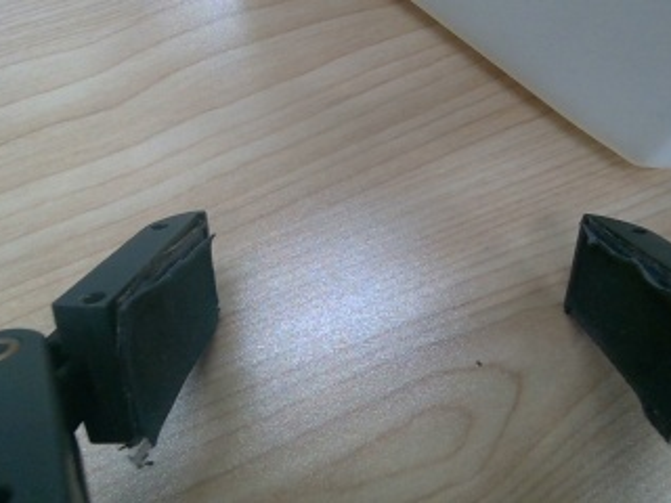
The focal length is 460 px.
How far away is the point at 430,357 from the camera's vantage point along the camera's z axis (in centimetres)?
9.6

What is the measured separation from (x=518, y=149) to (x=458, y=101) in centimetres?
2.2

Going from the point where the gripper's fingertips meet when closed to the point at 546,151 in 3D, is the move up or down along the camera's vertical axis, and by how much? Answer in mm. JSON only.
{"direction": "up", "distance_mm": 22}

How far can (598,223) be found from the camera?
7.8 cm

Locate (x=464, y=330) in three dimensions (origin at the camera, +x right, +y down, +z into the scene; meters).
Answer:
(0.028, 0.017, 0.098)

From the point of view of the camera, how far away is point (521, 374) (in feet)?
0.308

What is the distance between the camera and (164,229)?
81 millimetres

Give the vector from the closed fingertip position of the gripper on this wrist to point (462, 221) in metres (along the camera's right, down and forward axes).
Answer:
(0.020, -0.003, 0.003)

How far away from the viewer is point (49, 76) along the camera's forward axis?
13.3 cm

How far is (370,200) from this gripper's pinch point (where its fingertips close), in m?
0.010

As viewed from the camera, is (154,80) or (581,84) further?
(154,80)

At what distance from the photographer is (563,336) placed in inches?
3.82

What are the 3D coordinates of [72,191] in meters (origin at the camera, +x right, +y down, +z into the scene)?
(-0.065, -0.015, 0.116)

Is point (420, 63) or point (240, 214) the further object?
point (420, 63)

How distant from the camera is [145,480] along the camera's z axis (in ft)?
0.282

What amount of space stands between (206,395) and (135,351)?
35 mm

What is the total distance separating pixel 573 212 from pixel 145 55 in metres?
0.127

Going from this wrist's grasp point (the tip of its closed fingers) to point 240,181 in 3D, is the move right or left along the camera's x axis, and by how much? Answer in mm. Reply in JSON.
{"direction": "left", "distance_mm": 35}

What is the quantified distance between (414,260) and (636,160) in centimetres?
6.1

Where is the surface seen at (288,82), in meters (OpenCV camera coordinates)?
(-0.013, -0.048, 0.130)

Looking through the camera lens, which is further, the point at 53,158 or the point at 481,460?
the point at 53,158

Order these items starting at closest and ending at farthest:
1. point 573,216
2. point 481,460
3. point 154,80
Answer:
1. point 481,460
2. point 573,216
3. point 154,80

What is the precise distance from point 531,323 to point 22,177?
0.128 m

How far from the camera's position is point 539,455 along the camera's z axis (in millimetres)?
87

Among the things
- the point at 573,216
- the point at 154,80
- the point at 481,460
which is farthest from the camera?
the point at 154,80

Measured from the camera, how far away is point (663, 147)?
0.100 meters
